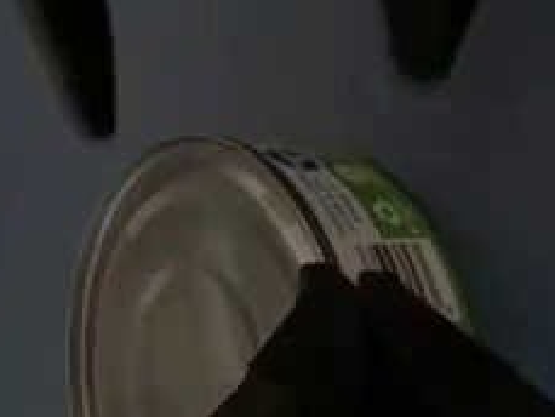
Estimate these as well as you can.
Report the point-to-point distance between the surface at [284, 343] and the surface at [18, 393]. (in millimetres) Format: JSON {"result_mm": 154}
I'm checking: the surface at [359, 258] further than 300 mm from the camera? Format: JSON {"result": false}
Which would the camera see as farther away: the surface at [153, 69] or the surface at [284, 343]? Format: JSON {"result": "surface at [153, 69]"}
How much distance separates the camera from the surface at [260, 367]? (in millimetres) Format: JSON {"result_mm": 75}
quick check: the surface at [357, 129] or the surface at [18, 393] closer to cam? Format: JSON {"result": "surface at [357, 129]"}
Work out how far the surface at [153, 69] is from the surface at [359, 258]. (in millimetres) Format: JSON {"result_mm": 97}
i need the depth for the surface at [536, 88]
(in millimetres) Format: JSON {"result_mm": 164}
